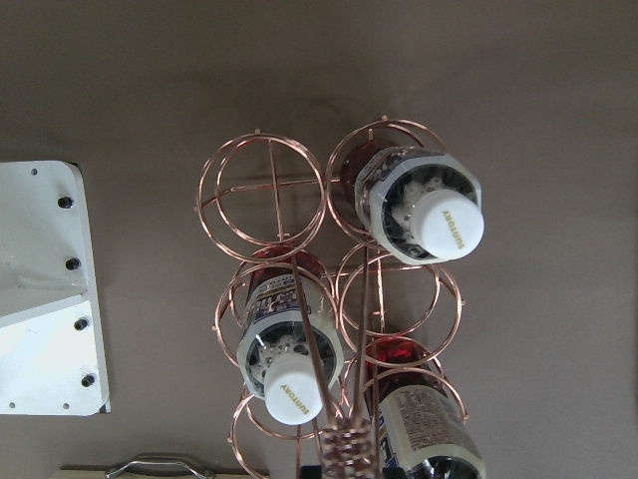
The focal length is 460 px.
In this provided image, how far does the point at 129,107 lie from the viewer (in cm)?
43.6

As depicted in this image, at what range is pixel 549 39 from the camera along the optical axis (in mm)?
399

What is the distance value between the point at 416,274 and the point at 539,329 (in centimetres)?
13.0

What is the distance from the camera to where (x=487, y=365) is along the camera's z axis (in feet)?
1.493

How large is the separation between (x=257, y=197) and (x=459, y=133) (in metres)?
0.194

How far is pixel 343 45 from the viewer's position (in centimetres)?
41.2

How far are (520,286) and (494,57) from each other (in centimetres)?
21.0

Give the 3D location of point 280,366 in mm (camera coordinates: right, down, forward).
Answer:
(-21, 66, 245)

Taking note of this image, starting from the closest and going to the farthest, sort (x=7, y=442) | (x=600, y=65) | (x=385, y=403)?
(x=385, y=403), (x=600, y=65), (x=7, y=442)

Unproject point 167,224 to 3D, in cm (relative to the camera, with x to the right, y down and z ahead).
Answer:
(-14.8, -1.8, 45.4)

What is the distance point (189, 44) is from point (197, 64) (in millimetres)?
19

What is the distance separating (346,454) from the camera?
0.176 metres

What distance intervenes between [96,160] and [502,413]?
18.55 inches

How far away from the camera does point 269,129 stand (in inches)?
16.95

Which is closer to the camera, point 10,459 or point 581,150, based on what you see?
point 581,150

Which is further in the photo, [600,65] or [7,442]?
[7,442]

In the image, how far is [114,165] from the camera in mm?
447

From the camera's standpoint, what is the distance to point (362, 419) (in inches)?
7.15

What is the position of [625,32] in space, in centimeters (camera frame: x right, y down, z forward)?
(26.2, -17.9, 39.3)

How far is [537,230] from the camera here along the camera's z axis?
428mm

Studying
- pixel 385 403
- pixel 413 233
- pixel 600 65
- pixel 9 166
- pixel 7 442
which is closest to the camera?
pixel 413 233

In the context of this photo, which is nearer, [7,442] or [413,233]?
[413,233]

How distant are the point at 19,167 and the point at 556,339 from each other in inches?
21.46
